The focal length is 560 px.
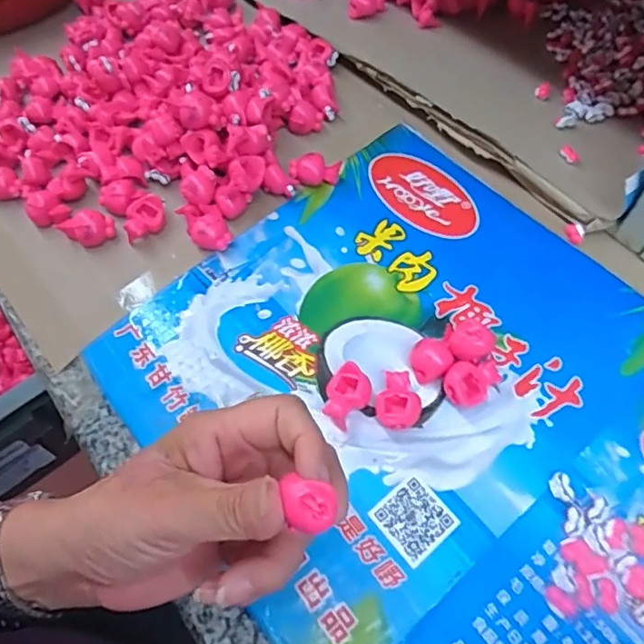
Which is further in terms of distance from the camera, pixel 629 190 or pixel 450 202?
pixel 450 202

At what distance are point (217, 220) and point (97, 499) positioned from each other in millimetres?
203

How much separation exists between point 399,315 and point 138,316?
172mm

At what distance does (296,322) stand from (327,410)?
70mm

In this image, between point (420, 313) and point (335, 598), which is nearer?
point (335, 598)

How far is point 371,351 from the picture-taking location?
1.145ft

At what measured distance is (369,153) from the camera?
1.405 feet

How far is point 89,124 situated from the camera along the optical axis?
421mm

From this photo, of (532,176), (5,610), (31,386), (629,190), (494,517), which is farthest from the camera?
(31,386)

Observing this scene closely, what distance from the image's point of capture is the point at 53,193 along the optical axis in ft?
1.311

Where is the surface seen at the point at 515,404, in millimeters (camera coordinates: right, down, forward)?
(113, 48, 335)

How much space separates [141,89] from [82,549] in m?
0.338

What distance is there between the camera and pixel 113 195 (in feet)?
1.298

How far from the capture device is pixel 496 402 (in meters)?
0.336

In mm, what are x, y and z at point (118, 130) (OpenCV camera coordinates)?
(-153, -145, 409)

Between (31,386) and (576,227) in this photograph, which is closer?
(576,227)

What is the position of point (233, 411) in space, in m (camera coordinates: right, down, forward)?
(-0.040, 0.040, 0.252)

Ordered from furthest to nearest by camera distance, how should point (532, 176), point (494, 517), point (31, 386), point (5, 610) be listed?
point (31, 386) → point (532, 176) → point (494, 517) → point (5, 610)

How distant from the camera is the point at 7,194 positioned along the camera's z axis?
0.409 metres

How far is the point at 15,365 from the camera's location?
1.831ft

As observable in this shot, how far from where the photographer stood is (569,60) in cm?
43.9

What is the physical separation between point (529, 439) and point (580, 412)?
3.5 centimetres

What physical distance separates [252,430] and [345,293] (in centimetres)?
14.7
